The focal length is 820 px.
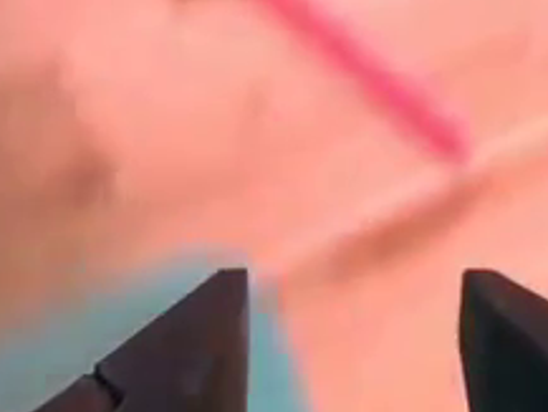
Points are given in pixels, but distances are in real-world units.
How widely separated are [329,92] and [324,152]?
2.0 centimetres

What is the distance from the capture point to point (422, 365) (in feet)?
0.908

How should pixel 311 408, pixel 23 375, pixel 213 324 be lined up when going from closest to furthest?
1. pixel 213 324
2. pixel 23 375
3. pixel 311 408

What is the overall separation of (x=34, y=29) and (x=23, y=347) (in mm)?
96

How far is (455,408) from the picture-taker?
0.280m

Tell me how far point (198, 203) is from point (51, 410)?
7.60 inches

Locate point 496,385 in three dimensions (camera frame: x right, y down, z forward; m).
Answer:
(0.025, 0.020, 0.092)

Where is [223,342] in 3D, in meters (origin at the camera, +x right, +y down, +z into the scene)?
(-0.005, 0.014, 0.085)

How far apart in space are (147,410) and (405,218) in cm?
21.5

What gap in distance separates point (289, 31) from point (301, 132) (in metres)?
0.034

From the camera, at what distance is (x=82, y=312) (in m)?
0.253

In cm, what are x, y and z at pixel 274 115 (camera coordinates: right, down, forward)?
(0.0, -3.0, 26.6)

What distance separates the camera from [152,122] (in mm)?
258

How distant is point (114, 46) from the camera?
0.255 metres

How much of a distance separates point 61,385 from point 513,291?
0.183 meters

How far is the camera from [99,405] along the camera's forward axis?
6.9 centimetres

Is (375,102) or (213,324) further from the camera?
(375,102)

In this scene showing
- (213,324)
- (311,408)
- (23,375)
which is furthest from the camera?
(311,408)

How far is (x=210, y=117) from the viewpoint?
0.262 m

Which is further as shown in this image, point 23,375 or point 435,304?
point 435,304

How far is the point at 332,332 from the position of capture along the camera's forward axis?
0.270 metres

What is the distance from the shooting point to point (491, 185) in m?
0.283
